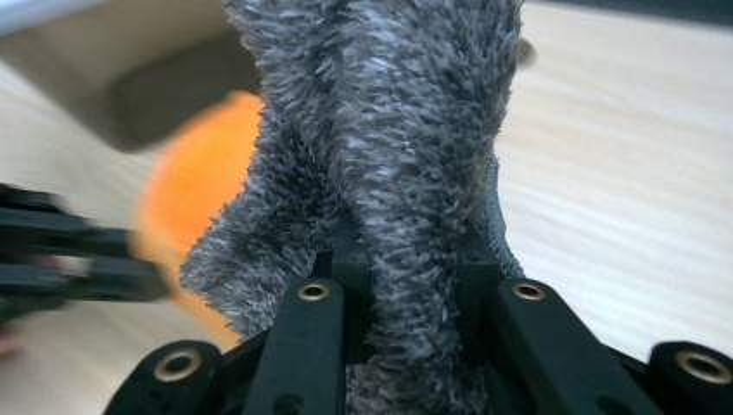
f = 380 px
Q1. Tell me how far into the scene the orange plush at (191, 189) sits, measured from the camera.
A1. roughly 17.1 cm

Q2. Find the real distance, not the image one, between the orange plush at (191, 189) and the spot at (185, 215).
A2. roughly 1.2 cm

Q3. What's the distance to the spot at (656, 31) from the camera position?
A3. roughly 32.7 cm

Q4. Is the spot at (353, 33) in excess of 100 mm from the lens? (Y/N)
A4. N

